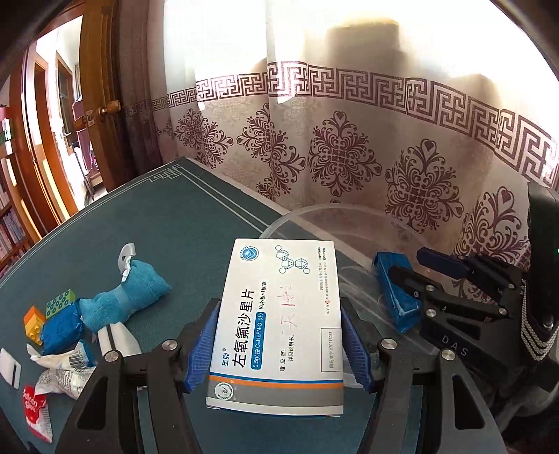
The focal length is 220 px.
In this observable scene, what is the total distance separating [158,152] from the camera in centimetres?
77.8

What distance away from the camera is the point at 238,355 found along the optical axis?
0.090 m

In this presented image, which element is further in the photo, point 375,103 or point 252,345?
point 375,103

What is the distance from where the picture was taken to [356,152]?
0.294 meters

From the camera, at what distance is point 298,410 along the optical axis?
0.240 ft

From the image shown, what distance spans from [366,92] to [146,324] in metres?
0.391

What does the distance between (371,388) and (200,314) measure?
0.182 meters

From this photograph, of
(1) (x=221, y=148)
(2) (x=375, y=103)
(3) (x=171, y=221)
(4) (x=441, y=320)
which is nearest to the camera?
(4) (x=441, y=320)

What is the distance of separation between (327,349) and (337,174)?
30.8 centimetres

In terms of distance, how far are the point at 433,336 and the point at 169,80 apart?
2.582ft

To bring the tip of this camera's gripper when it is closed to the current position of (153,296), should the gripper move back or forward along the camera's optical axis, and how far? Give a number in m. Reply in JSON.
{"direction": "forward", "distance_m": 0.062}

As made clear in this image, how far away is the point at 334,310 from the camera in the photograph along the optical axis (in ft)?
0.341

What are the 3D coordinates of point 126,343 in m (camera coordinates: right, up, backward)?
(-0.129, -0.082, -0.132)

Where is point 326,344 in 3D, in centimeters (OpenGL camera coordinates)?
(2.1, -4.7, -9.3)

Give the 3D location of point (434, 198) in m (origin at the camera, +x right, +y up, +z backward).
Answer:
(0.198, 0.060, -0.221)

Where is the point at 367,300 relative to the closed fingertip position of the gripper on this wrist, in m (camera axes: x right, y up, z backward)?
(0.093, -0.025, -0.083)

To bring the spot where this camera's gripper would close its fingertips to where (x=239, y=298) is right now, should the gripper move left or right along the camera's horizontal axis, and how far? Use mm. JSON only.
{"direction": "left", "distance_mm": 22}

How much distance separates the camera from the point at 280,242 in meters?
0.132

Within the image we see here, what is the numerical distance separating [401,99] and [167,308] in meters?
0.369

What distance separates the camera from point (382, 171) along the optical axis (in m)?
0.279

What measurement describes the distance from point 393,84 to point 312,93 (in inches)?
4.52

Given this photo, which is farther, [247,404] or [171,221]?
[171,221]

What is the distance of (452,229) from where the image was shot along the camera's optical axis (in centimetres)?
22.3

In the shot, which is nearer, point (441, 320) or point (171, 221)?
point (441, 320)

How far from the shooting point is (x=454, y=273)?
0.494 ft

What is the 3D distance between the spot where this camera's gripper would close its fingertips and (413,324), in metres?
0.143

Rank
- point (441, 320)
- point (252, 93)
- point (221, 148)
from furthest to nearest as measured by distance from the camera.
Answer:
point (221, 148) → point (252, 93) → point (441, 320)
